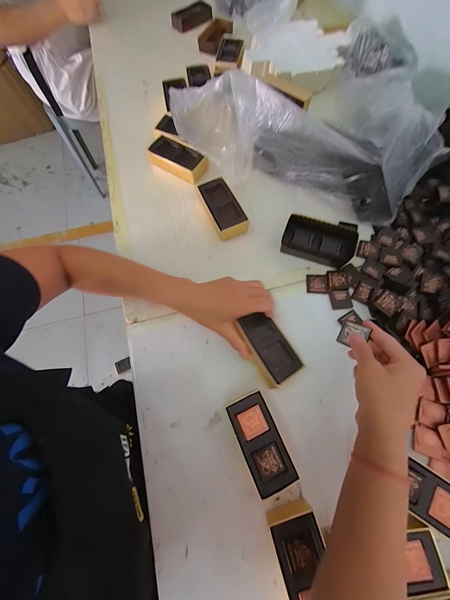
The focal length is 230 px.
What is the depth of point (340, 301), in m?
0.384
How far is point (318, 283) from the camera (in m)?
0.394
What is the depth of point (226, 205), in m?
0.414
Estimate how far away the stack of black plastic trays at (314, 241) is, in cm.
39.4
